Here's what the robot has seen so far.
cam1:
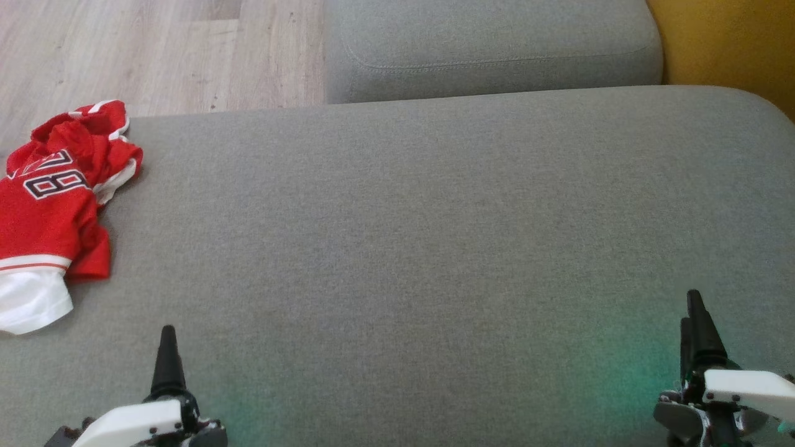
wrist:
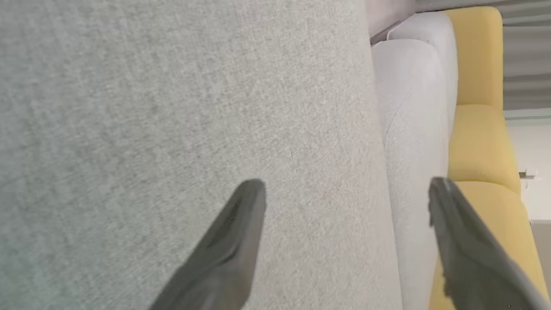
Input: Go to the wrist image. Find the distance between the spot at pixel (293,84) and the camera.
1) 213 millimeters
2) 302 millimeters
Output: 1
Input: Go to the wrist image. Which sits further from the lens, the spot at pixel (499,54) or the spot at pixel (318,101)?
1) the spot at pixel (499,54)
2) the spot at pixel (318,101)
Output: 1
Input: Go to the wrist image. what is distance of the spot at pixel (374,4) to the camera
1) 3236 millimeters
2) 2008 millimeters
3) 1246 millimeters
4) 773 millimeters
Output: 2
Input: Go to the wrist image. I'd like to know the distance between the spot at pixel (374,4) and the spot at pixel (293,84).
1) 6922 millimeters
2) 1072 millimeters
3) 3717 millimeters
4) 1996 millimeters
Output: 4
